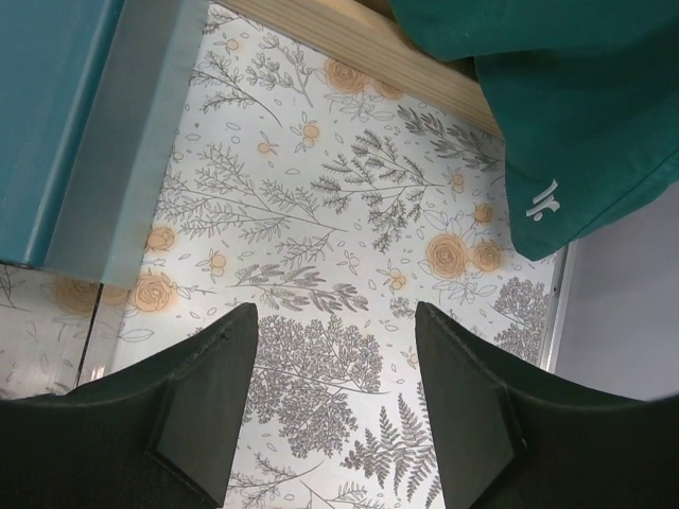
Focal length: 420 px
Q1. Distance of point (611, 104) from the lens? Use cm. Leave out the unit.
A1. 24.7

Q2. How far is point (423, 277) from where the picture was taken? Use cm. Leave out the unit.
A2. 35.5

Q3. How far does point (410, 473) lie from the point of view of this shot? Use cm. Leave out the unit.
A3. 32.9

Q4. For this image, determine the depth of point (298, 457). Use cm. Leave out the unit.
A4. 30.9

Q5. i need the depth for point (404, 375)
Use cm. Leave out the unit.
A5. 33.8

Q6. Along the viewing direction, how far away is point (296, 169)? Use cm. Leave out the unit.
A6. 33.7

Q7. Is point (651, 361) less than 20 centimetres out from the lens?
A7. No.

